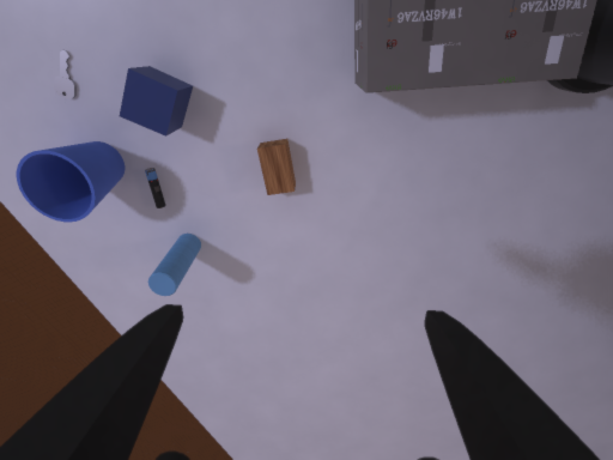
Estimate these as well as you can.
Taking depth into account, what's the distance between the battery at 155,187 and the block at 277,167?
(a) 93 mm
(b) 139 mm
b
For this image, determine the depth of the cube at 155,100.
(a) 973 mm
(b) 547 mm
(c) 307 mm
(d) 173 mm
c
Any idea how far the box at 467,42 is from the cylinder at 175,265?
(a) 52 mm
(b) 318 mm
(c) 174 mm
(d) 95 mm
b
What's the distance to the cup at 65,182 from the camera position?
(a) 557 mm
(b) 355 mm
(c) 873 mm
b
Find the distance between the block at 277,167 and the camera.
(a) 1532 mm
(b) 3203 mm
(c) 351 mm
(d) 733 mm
c
